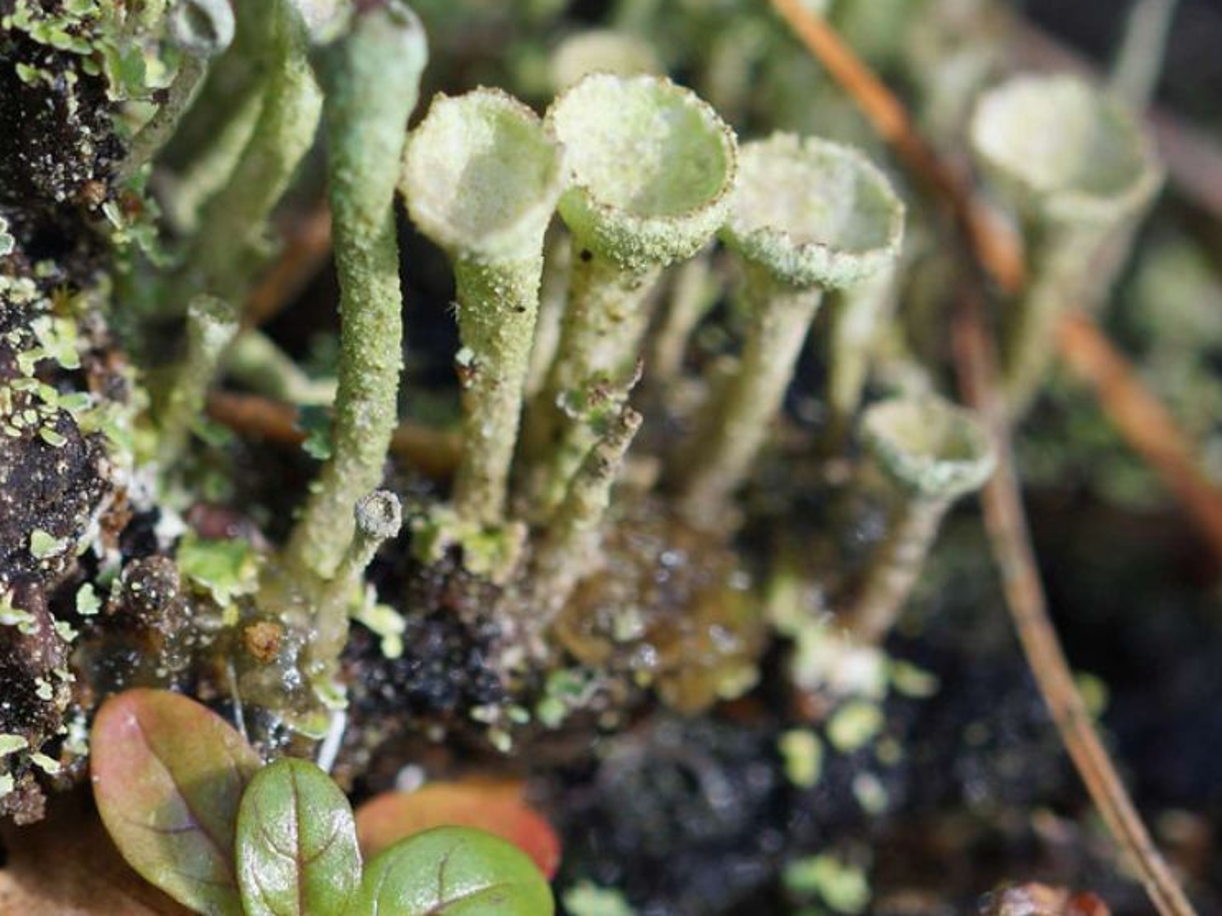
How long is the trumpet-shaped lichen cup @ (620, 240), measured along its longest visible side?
1.4 cm
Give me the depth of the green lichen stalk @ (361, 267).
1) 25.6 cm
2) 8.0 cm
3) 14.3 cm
2) 8.0 cm
